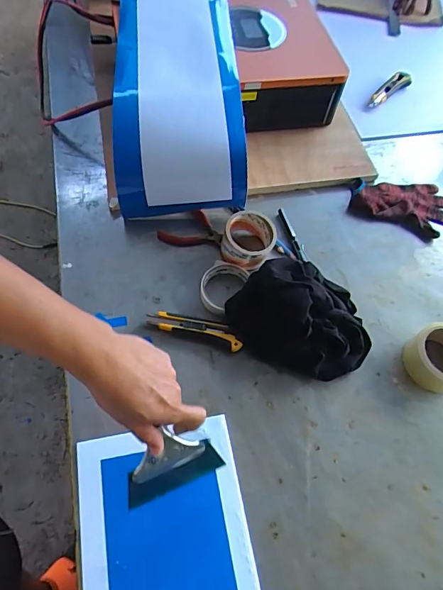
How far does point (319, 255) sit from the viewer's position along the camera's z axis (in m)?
0.716

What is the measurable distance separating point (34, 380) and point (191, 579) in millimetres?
1028

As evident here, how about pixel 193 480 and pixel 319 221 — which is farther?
pixel 319 221

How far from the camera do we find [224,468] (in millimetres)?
515

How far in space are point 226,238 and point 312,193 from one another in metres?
0.229

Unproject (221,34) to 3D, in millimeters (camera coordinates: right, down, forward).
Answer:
(1, -503, 787)

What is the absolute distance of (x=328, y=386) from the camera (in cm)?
61.1

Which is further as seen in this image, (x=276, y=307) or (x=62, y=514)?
(x=62, y=514)

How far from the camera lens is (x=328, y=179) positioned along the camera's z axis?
2.611ft

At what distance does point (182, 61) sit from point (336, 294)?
0.521 metres

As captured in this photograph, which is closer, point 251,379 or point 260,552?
point 260,552

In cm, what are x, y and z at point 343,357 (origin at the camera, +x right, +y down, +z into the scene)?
(17.9, 9.1, 59.9)

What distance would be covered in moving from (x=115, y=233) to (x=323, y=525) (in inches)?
21.77

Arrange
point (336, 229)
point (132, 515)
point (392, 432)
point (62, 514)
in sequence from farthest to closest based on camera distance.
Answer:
point (62, 514), point (336, 229), point (392, 432), point (132, 515)

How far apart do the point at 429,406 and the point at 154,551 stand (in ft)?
1.408

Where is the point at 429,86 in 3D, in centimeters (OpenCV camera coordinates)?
(49.6, -49.6, 97.3)

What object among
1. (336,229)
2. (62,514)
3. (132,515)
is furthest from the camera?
(62,514)

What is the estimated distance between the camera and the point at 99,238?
716mm

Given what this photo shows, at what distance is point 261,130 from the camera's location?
835 mm

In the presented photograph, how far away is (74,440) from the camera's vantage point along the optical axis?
0.551m

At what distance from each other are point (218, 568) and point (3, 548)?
16.76 inches

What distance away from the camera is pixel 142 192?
0.724 m

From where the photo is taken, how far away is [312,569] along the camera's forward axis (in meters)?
0.497
